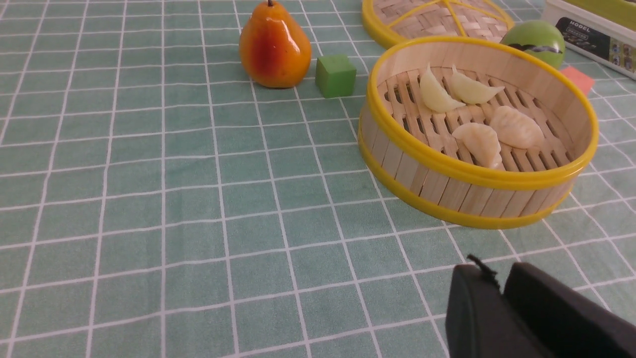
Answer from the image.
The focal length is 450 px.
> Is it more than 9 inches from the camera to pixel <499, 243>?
yes
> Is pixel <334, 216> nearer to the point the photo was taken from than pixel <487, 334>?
no
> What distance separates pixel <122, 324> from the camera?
approximately 12.3 inches
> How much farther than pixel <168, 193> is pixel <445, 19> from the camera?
approximately 8.1 inches
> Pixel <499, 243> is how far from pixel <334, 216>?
approximately 5.6 inches
